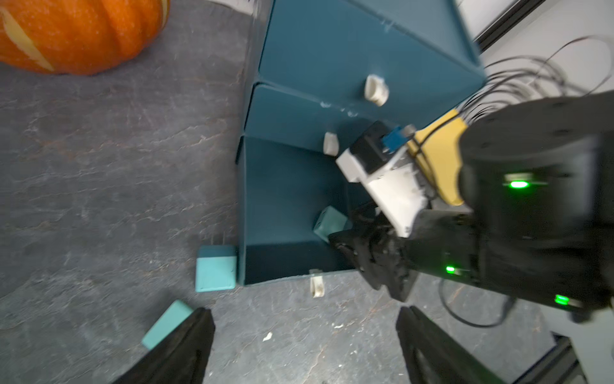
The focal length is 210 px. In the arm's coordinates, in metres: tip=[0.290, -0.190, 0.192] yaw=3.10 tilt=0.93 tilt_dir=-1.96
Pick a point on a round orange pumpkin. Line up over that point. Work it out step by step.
Round orange pumpkin: pixel (58, 36)
Spot straight below the gripper: (238, 298)
Error right in the image ≈ -0.191 m
Error up in the image ≈ 0.204 m
Image right, in the arm's axes = (cos(yaw), sin(yaw)) = (cos(3.10), sin(3.10)) = (-0.999, 0.042)
Image up, in the arm's axes = (-sin(yaw), cos(yaw)) = (-0.042, -0.999)
Move = error right * image right + error up * image up = -0.191 * (-0.999, 0.042) + 0.204 * (-0.042, -0.999) = (0.182, -0.212) m
Goal = tip + move = (0.290, -0.190) + (0.182, -0.212) = (0.472, -0.402) m
Length of the move = sqrt(0.182^2 + (-0.212)^2) = 0.279 m
Already lined up (within 0.02 m)? 0.279 >= 0.02, so no
